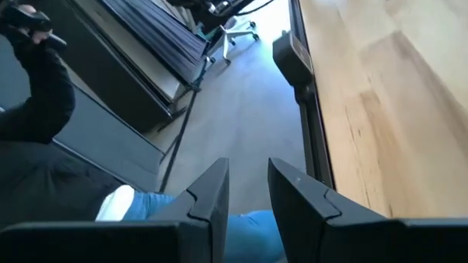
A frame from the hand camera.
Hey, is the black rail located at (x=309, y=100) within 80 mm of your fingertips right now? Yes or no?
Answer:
No.
